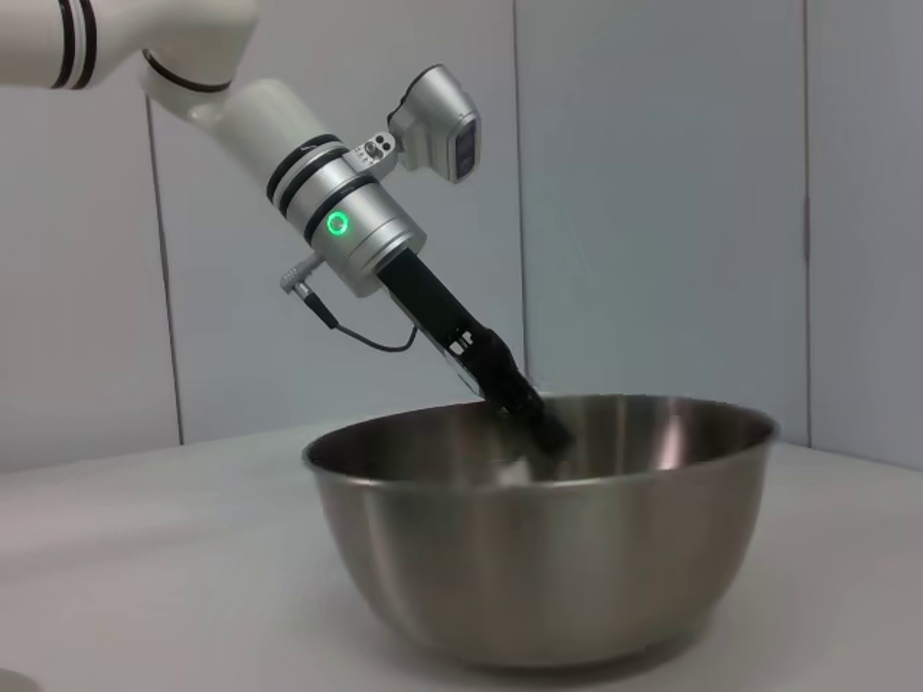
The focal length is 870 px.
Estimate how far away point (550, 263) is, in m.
1.011
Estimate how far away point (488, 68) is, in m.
0.990
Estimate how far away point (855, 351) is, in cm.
68.4
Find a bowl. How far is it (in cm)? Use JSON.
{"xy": [508, 558], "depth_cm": 32.8}
